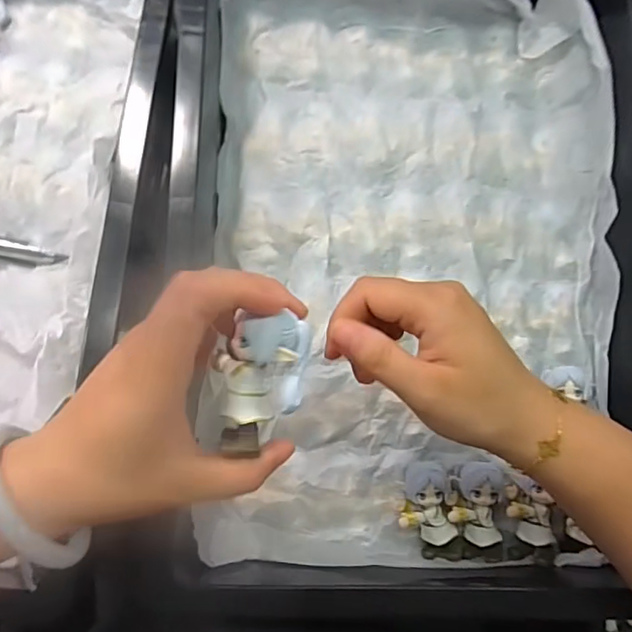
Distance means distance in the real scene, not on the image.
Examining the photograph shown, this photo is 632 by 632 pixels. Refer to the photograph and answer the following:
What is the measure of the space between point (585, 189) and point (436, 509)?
0.826 feet

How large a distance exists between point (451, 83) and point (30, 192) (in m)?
0.31

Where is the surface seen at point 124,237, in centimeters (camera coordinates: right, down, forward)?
(-11.1, -4.3, 30.7)

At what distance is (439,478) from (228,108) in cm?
30.2

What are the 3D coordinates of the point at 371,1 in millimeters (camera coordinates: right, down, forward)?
(41, -233, 422)

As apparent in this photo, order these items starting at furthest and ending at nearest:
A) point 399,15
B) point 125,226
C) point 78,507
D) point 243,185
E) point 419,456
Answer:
1. point 399,15
2. point 243,185
3. point 419,456
4. point 125,226
5. point 78,507

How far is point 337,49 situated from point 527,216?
0.19 meters

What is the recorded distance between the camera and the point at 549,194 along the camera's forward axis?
395mm

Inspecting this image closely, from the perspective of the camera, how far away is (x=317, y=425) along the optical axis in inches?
13.75

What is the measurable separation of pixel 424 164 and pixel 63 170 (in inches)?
10.14

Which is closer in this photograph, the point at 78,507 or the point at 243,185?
the point at 78,507

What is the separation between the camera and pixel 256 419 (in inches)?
8.17

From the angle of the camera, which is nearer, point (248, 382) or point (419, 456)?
point (248, 382)

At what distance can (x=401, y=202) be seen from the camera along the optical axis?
391 millimetres

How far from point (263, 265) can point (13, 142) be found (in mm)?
191

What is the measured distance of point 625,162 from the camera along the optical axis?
35.5 cm

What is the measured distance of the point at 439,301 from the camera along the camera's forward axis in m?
0.23

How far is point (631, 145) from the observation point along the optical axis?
35.2 cm

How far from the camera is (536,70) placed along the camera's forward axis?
1.400ft

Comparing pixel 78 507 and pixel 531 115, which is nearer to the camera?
pixel 78 507

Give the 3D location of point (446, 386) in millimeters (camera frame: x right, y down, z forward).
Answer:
(56, 32, 223)

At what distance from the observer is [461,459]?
1.119 feet

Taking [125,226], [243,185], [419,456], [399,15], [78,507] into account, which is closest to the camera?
[78,507]
